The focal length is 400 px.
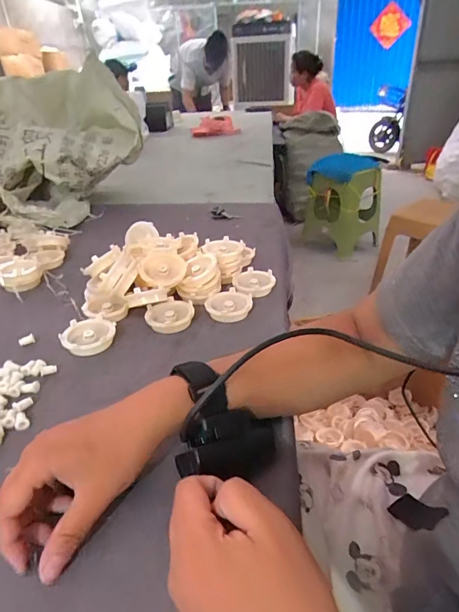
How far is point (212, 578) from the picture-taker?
0.191 meters

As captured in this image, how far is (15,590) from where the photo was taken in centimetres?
24.3

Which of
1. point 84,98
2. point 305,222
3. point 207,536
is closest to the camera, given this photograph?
point 207,536

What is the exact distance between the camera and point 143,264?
0.515 metres

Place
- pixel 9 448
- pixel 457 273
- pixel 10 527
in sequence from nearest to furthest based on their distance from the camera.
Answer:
pixel 10 527 → pixel 457 273 → pixel 9 448

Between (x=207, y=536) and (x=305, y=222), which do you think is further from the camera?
(x=305, y=222)

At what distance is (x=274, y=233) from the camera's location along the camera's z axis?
771mm

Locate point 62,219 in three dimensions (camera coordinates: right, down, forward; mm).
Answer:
(-321, -167, 771)

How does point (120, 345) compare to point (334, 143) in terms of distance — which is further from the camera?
point (334, 143)

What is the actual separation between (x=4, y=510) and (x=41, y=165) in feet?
2.239

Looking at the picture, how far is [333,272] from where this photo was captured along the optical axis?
200.0 centimetres

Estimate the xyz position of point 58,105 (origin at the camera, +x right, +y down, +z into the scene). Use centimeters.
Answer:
(-38.4, -44.9, 90.0)

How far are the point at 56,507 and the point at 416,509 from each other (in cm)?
31.6

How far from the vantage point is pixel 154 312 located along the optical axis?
1.643 feet

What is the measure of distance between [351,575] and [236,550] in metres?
0.239

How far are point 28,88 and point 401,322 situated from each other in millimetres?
931

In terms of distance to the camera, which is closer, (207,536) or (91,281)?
(207,536)

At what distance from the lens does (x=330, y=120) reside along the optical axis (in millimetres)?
2579

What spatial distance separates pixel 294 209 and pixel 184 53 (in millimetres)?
1173

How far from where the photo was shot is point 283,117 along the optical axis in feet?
8.155

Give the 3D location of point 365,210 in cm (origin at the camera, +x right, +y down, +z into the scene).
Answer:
(73.3, -51.7, 216.8)

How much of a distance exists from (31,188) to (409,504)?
0.852 metres

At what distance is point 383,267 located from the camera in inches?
61.69
